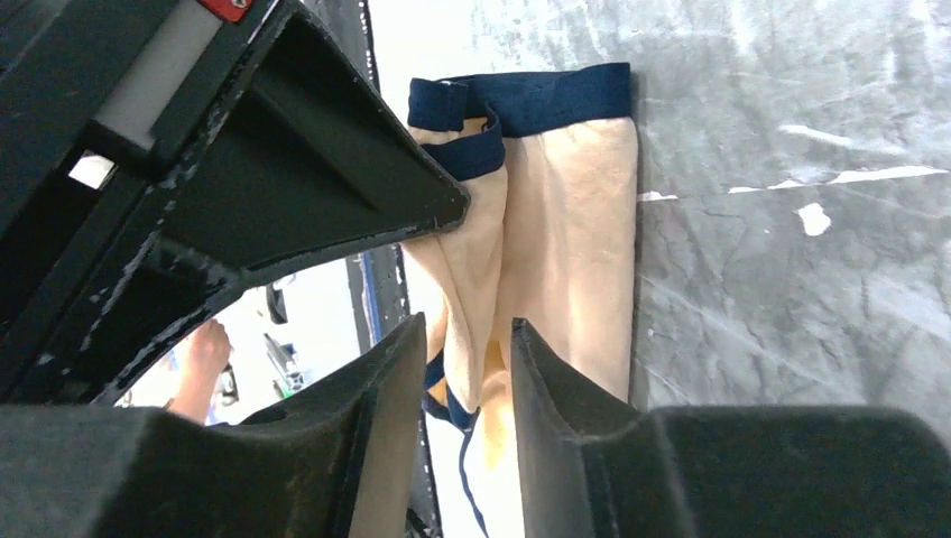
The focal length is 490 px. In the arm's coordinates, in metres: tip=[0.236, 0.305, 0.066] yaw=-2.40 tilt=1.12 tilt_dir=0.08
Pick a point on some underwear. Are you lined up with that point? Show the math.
Underwear: pixel (572, 224)
Spot straight below the gripper: (551, 306)
Gap right in the image ≈ 0.008 m
Gap up in the image ≈ 0.029 m
Image right, in the arm's axes = (cos(yaw), sin(yaw)) = (cos(-2.40), sin(-2.40)) = (-0.737, -0.675)
Image up, in the arm's axes = (-sin(yaw), cos(yaw)) = (0.675, -0.737)
Move = gap right * image right + gap up * image up = 0.008 * (-0.737, -0.675) + 0.029 * (0.675, -0.737) = (0.014, -0.027) m
Target = tip + move = (0.236, 0.305) + (0.014, -0.027) = (0.250, 0.278) m
Length of the move = sqrt(0.014^2 + (-0.027)^2) = 0.030 m
Lined up (within 0.02 m)? 0.030 >= 0.02, so no
